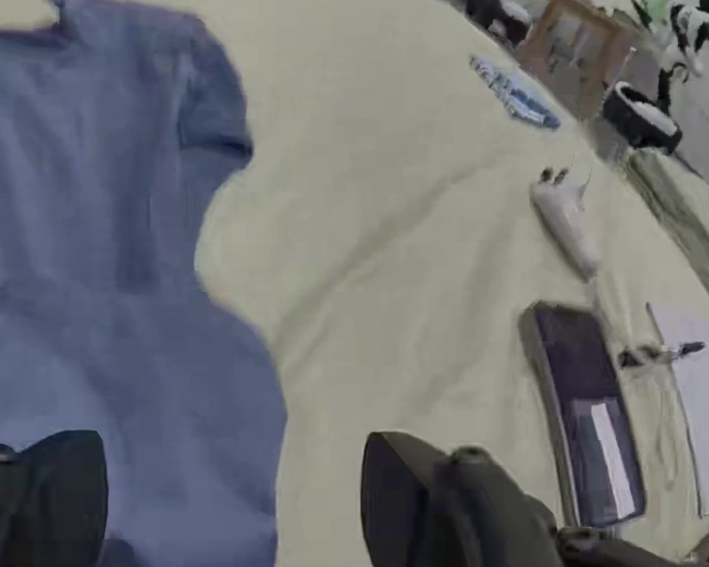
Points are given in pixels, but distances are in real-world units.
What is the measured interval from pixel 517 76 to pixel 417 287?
0.628 metres

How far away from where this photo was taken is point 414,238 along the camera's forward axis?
32.3cm

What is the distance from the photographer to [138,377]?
0.188 meters

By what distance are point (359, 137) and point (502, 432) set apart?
0.882 ft

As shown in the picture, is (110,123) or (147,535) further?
(110,123)

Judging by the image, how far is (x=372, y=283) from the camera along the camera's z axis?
28.2 centimetres

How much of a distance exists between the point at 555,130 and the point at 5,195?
696mm

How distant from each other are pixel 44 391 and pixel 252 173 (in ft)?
0.676

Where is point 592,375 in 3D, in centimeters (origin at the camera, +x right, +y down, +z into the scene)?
(17.6, 6.7, 29.5)

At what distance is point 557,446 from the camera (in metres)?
0.256

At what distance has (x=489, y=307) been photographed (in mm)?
308

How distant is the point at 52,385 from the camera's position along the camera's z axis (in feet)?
0.553

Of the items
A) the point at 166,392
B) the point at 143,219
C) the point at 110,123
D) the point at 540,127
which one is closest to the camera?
the point at 166,392

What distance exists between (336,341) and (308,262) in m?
0.056

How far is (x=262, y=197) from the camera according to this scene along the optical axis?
295 millimetres

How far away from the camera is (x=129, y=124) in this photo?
0.290 m

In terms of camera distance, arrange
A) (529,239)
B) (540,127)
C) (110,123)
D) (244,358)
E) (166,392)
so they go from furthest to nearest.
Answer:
(540,127), (529,239), (110,123), (244,358), (166,392)

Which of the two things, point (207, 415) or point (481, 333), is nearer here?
point (207, 415)

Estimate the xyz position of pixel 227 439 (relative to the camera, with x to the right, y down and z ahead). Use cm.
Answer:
(-5.4, 7.2, 18.7)

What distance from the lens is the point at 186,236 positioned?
9.74 inches

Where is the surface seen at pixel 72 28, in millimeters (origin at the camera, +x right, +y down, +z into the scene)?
(-259, -249, 311)

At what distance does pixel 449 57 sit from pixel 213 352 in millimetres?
640

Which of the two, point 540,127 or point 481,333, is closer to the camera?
point 481,333
